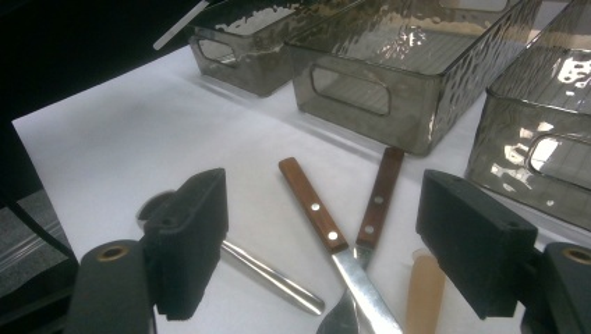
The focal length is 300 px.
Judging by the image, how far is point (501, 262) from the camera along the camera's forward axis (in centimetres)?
6.8

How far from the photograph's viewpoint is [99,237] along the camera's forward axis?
0.249 metres

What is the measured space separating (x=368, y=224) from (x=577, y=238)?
0.126 m

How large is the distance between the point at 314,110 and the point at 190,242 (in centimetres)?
26.2

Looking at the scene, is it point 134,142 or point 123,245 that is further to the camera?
point 134,142

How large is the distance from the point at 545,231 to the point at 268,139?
23.0 cm

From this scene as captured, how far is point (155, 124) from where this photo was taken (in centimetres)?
36.5

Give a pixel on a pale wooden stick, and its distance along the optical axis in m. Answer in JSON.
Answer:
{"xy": [424, 292], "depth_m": 0.163}

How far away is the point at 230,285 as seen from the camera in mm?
199

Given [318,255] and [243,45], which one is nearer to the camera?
[318,255]

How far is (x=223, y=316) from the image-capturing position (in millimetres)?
185

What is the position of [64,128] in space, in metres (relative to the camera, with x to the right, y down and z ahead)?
(-0.300, -0.050, 0.392)

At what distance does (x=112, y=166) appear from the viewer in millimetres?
317

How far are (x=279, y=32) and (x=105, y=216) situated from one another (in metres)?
0.258

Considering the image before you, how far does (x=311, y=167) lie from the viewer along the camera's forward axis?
268 mm

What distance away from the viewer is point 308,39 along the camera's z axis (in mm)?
309

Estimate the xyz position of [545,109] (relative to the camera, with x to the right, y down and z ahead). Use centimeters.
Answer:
(13.5, -3.1, 16.2)

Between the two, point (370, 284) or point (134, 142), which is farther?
point (134, 142)
